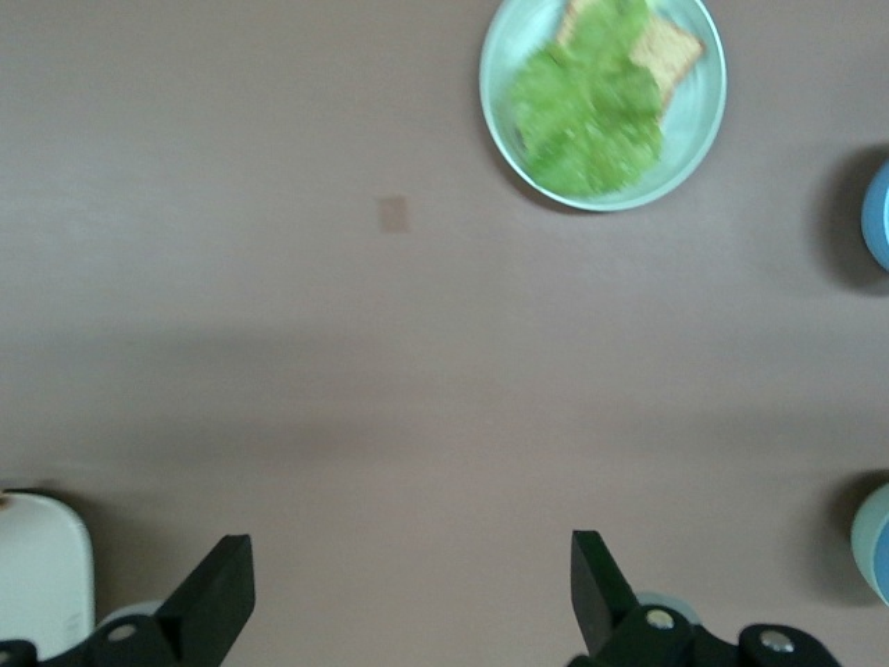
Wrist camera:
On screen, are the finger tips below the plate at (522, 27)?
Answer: Yes.
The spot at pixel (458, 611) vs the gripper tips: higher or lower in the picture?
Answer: The spot at pixel (458, 611) is lower in the picture.
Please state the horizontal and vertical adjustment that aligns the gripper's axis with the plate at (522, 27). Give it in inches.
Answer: To center the plate at (522, 27) on the tool axis, the gripper moves 2.8 inches to the right and 11.5 inches up.
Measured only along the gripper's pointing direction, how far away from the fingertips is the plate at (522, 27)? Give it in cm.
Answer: The approach-axis offset between the TCP and the plate at (522, 27) is 29.6 centimeters.
